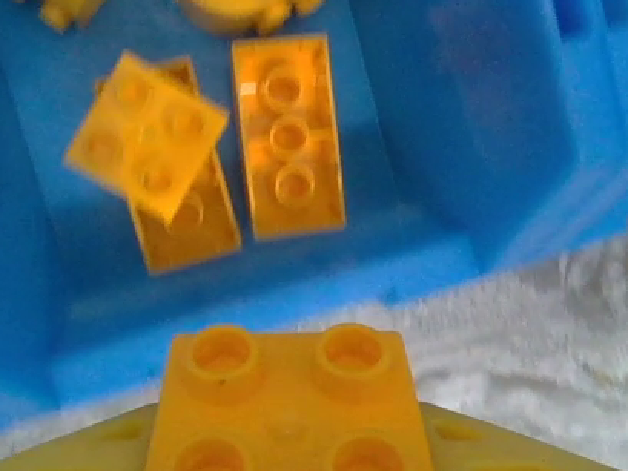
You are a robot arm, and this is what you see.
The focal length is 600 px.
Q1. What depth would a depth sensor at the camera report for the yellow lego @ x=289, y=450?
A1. roughly 6.5 centimeters

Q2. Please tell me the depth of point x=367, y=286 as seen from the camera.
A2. roughly 18.0 centimeters

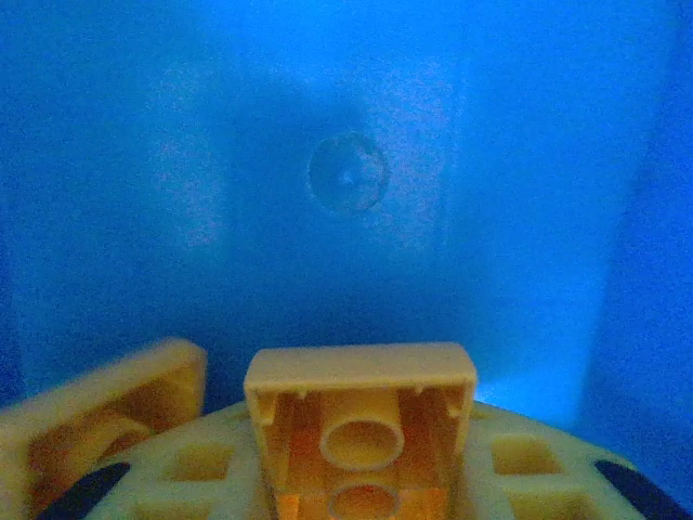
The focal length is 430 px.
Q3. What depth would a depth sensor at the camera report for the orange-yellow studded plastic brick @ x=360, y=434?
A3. roughly 7.2 centimeters

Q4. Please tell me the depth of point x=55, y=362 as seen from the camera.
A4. roughly 8.5 centimeters

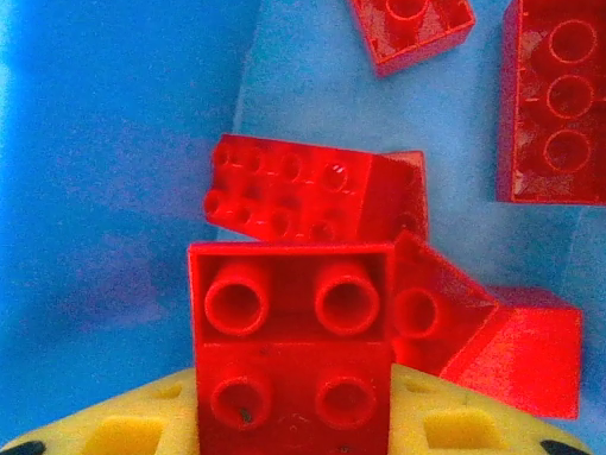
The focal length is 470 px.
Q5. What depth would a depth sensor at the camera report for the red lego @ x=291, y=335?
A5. roughly 7.1 centimeters

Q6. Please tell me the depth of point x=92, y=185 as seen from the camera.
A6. roughly 9.9 centimeters

